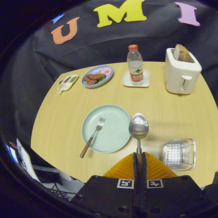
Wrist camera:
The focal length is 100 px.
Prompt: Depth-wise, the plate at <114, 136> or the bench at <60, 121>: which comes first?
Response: The plate

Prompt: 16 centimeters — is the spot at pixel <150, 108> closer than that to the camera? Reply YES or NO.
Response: NO

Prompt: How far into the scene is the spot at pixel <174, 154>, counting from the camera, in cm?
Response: 23.5 centimeters

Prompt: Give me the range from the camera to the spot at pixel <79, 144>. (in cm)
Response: 37.6 centimeters

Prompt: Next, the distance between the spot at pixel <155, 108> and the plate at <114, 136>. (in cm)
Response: 20.1 centimeters

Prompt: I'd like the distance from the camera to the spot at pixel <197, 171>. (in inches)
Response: 6.2 inches

